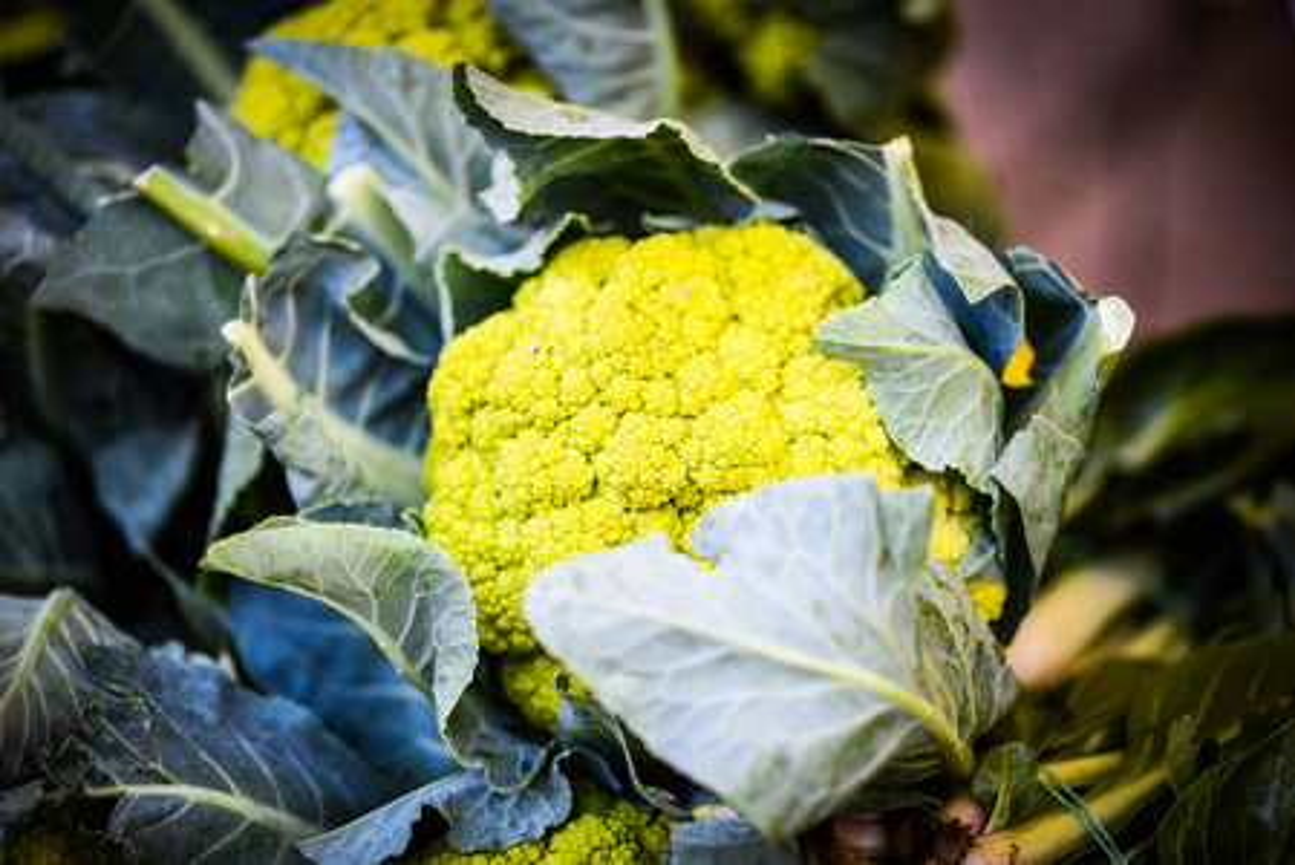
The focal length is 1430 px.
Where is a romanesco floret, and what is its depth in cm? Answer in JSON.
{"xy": [644, 405], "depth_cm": 41.7}
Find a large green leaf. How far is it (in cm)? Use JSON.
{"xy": [785, 647], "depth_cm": 34.5}
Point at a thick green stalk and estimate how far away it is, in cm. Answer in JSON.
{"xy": [206, 220], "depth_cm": 46.5}
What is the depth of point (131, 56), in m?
0.557
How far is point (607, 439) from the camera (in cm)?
41.8
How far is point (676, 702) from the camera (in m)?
0.342
